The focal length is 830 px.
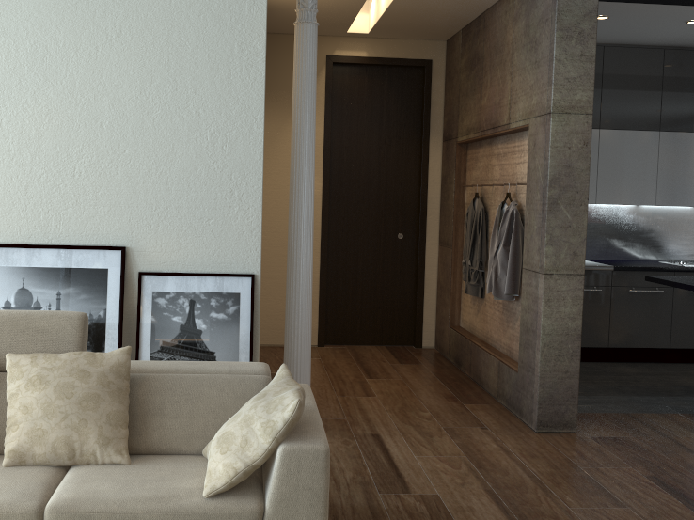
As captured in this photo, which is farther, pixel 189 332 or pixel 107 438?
pixel 189 332

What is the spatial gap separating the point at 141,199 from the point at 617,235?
5.34 metres

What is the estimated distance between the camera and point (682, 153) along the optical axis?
8173 mm

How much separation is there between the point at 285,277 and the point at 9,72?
3.73 meters

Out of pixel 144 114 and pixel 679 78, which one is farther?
pixel 679 78

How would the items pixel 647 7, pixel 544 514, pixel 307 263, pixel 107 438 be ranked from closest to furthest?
pixel 107 438 → pixel 544 514 → pixel 307 263 → pixel 647 7

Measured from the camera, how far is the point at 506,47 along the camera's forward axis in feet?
20.2

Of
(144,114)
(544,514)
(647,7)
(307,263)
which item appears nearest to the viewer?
(544,514)

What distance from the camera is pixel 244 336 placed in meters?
5.04

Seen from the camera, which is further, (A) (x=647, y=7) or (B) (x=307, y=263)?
(A) (x=647, y=7)

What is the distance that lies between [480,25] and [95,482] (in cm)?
512

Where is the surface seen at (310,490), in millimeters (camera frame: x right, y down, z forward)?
(-130, 823, 2982)

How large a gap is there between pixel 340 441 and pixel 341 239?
3401 millimetres

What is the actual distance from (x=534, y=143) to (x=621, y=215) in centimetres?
340

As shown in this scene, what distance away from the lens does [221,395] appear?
3529 millimetres

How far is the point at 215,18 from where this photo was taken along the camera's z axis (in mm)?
4953

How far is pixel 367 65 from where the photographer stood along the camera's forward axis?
8078mm

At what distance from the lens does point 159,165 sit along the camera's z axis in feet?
16.3

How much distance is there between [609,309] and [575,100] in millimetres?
3087

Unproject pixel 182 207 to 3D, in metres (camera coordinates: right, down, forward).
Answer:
(-0.99, -0.32, 5.02)

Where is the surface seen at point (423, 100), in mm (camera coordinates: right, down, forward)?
(741, -1550, 8101)

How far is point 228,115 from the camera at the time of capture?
16.4 ft

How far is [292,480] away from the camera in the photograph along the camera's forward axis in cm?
297
